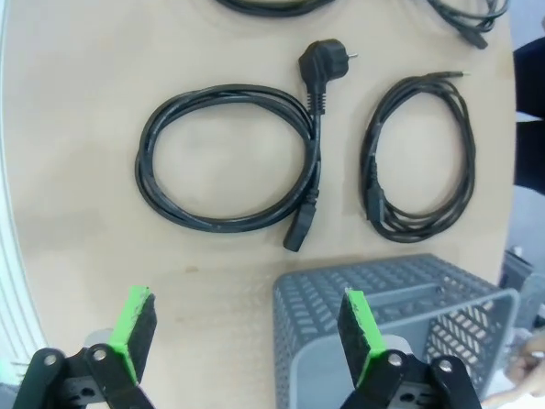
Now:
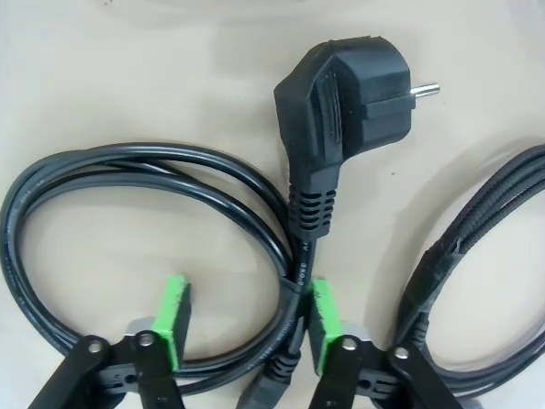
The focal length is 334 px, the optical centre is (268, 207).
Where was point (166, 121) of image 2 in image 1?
[275, 83]
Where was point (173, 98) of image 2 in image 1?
[279, 73]
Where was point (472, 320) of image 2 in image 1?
[434, 181]
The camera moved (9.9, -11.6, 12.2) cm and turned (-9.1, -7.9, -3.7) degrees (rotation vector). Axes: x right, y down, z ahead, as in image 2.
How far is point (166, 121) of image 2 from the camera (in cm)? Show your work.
In image 1: (275, 83)
Lens distortion: too large to triangulate
Depth by eye ≈ 14.1 cm
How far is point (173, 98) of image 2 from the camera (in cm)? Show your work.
In image 1: (279, 73)
Lens distortion: too large to triangulate
Depth by eye ≈ 13.8 cm
